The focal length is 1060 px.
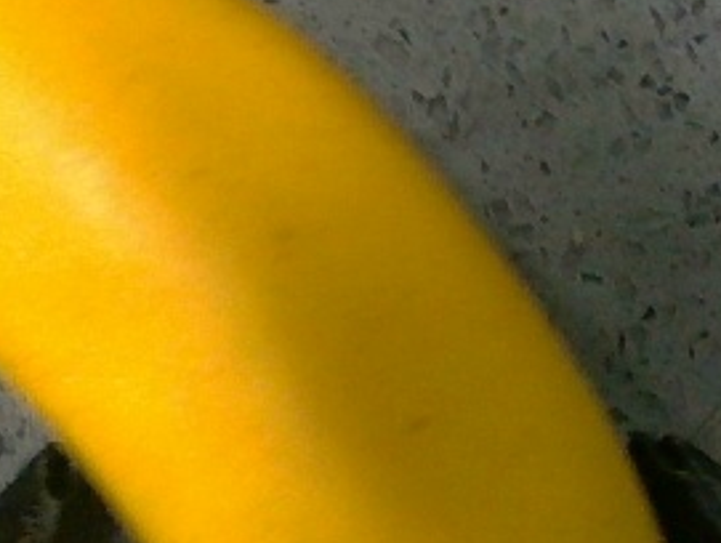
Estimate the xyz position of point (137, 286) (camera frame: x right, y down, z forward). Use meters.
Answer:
(-0.015, 0.001, 0.070)

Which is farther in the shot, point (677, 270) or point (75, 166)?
point (677, 270)

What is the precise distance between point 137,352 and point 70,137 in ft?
0.050

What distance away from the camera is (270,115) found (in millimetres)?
73

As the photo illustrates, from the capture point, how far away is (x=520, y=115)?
0.384 feet

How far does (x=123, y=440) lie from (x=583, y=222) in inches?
2.46

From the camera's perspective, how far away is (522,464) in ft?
0.250

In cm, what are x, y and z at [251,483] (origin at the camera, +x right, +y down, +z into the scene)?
(-0.7, 1.4, 7.1)

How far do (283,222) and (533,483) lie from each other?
2.5cm

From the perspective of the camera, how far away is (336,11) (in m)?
0.113

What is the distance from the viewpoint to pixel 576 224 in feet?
0.385

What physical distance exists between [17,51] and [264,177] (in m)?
0.019

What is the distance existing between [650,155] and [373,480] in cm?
6.3

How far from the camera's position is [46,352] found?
0.239 ft

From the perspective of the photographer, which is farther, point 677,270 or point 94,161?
point 677,270

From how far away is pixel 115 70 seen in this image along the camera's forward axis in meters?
0.070

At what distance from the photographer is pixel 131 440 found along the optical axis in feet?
0.239

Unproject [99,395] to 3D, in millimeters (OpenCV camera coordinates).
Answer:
(-18, 9, 73)

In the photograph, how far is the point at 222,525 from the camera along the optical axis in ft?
0.236

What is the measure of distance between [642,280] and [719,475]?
0.085 feet

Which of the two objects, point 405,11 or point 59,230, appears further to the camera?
point 405,11
